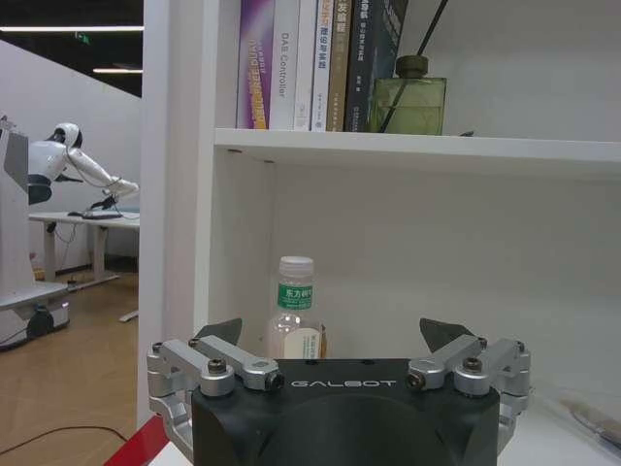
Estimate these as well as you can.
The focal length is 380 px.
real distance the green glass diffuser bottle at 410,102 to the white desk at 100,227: 377.2cm
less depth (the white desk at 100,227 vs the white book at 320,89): the white book
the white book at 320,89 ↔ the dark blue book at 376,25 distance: 10.2cm
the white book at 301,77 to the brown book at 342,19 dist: 7.7cm
